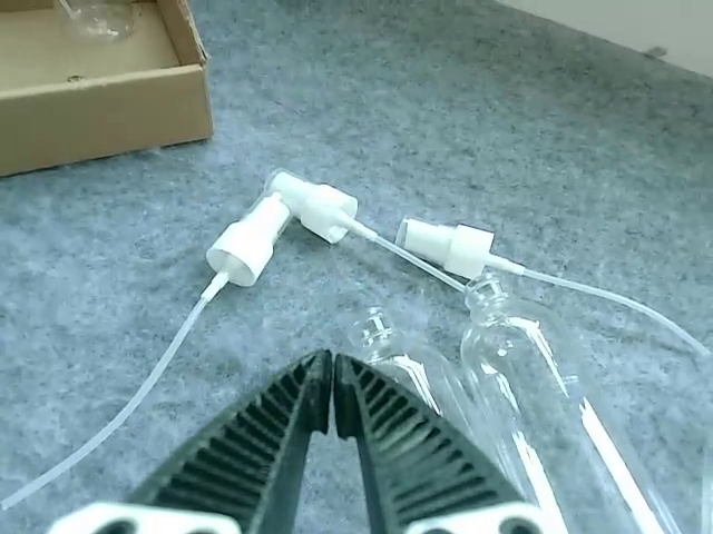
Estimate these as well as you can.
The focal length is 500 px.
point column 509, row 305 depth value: 22 centimetres
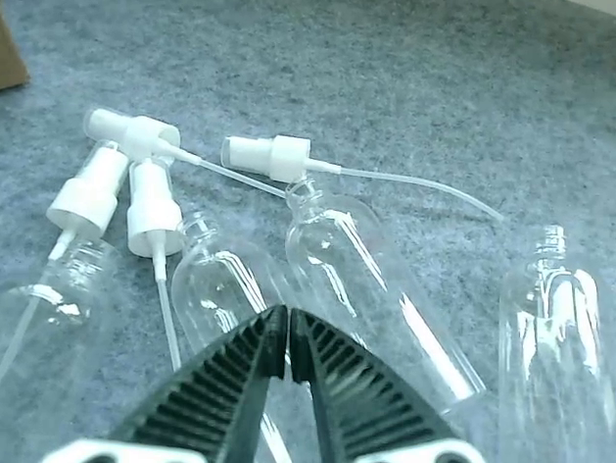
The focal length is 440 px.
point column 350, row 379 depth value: 9 centimetres
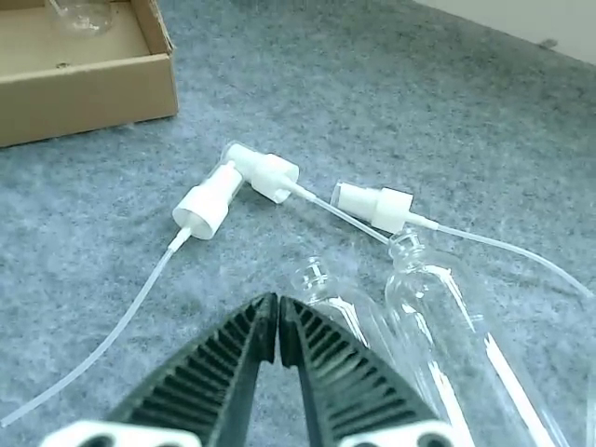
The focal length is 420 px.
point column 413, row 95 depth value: 31 centimetres
